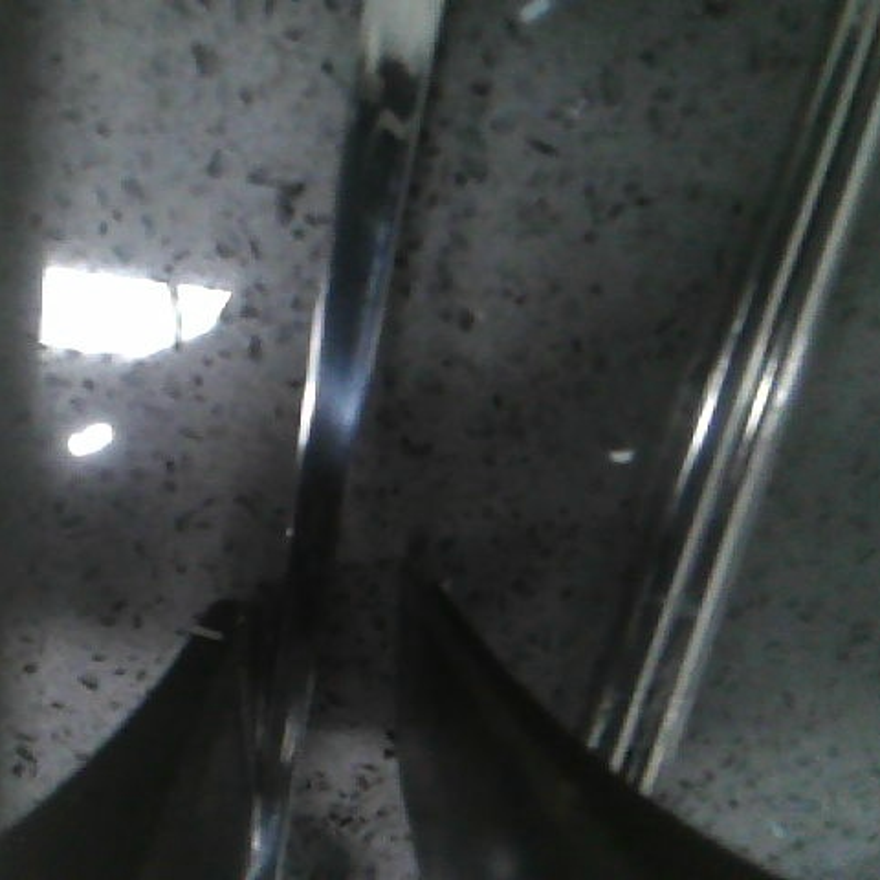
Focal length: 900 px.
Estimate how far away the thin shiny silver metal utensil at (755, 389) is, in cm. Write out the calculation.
Physical size: about 1.2 cm
Edges: (706, 373), (791, 401)
Size in pixels = sqrt((791 - 706)^2 + (401 - 373)^2) = 89 px
Distance = focal length * physical size / size in pixels = 900 * 1.2 / 89 = 12.1 cm
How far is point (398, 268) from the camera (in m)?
0.11
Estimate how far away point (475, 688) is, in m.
0.09
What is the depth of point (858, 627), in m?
0.12
